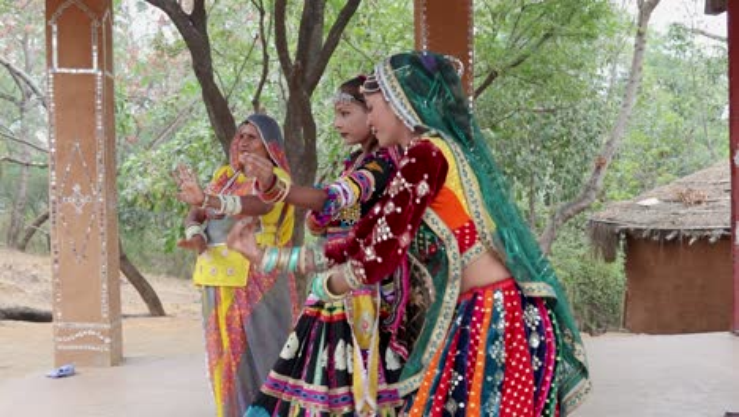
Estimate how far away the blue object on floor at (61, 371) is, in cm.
669.1
